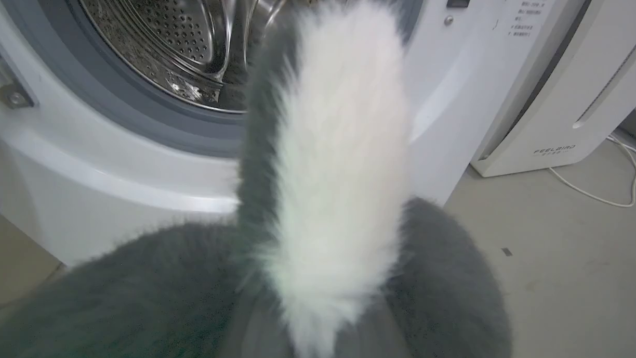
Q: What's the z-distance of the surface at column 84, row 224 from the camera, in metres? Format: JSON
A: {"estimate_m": 0.31}
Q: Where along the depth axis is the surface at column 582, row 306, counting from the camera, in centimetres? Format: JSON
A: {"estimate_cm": 50}
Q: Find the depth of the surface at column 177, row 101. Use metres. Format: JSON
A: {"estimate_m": 0.33}
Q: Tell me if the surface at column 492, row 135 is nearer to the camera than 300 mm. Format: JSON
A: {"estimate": false}
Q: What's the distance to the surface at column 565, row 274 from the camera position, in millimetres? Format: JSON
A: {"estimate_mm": 548}
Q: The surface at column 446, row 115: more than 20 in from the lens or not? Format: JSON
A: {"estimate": false}
